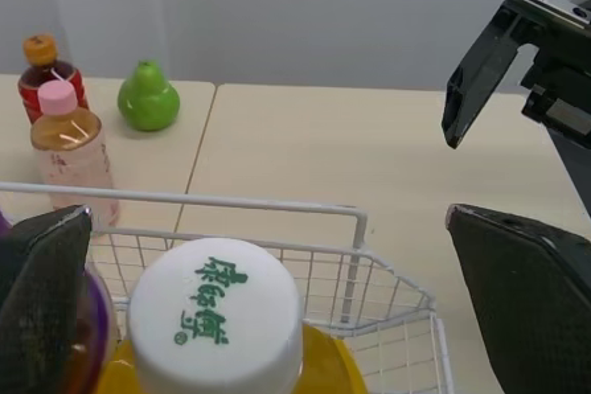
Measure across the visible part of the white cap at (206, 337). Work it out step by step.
Actual span ≈ 2.8 cm
Endpoints: (130, 337), (300, 337)
Span in the image = 300 - 130 = 170 px
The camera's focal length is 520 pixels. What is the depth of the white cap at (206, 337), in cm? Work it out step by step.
Depth = focal length * actual span / span in the image = 520 * 2.8 / 170 = 8.6 cm
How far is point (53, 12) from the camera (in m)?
0.830
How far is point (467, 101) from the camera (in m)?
0.213
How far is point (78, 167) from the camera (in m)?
0.443
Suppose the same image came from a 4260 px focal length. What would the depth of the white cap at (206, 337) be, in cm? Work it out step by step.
Depth = focal length * actual span / span in the image = 4260 * 2.8 / 170 = 70.2 cm
